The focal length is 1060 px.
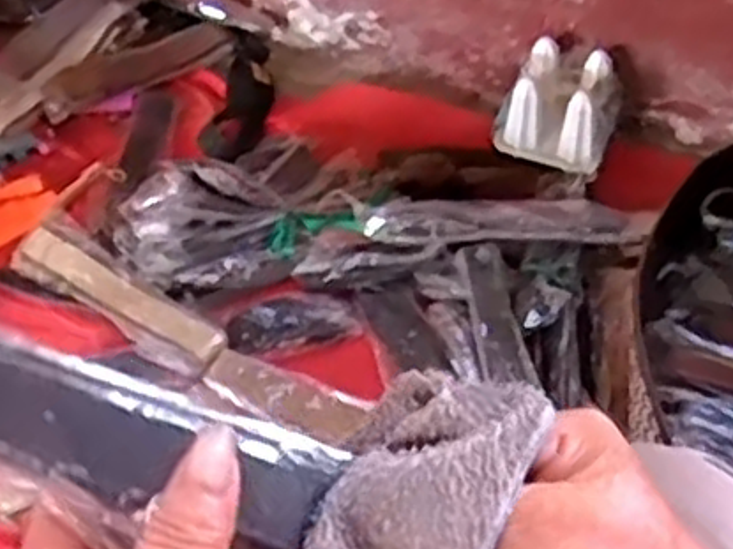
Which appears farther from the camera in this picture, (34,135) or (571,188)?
(34,135)

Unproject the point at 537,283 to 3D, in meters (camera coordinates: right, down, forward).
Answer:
(0.175, 0.009, 1.068)

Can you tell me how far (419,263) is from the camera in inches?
42.89

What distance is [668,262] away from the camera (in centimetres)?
96.8

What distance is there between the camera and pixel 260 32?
1414 millimetres

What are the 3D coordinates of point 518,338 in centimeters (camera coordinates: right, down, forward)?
(15.1, 6.3, 103.9)

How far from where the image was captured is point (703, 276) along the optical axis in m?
0.957

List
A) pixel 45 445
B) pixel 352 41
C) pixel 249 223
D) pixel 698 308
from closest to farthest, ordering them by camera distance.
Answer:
pixel 45 445 < pixel 698 308 < pixel 249 223 < pixel 352 41

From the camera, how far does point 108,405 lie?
0.296 m

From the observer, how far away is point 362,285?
110.9cm

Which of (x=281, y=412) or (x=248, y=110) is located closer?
(x=281, y=412)

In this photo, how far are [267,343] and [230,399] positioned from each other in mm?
80

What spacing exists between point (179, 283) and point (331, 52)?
0.448 m

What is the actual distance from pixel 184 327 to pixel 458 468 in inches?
30.85

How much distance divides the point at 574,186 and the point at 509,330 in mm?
205

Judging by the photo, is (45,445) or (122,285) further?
(122,285)

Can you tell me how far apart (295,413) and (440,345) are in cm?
15.6

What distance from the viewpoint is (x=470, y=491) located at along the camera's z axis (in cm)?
29.4

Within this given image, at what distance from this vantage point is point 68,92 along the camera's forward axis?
4.090 ft

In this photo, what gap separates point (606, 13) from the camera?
1184 millimetres

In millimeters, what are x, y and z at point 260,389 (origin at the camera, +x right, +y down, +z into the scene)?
(-97, 108, 999)

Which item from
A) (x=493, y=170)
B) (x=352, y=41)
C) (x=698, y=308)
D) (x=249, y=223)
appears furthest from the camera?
(x=352, y=41)

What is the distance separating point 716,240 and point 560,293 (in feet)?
0.548
